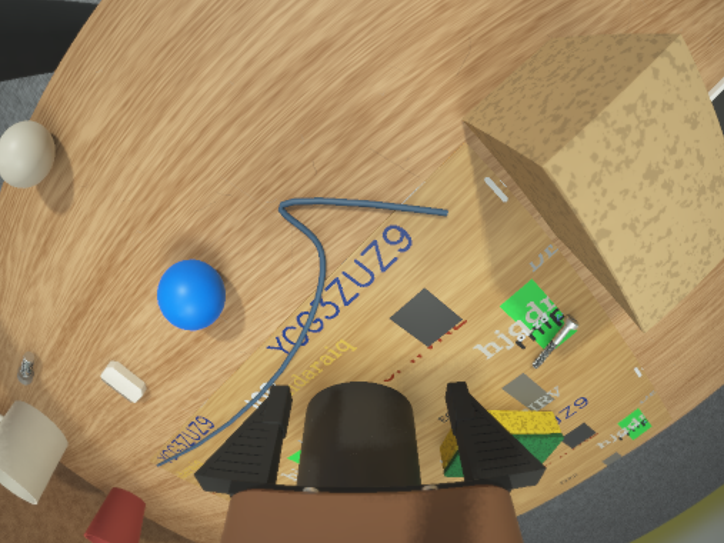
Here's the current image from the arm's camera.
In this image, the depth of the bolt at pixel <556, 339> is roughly 23 cm.
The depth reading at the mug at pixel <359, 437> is 21 cm.
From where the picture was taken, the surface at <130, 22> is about 14 cm away.
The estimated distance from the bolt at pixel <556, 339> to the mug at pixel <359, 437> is 14 cm.
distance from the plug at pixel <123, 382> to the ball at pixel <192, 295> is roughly 15 cm
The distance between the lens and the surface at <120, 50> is 15 cm.
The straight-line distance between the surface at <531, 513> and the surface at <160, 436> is 219 cm.
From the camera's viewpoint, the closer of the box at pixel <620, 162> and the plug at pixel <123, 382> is the box.
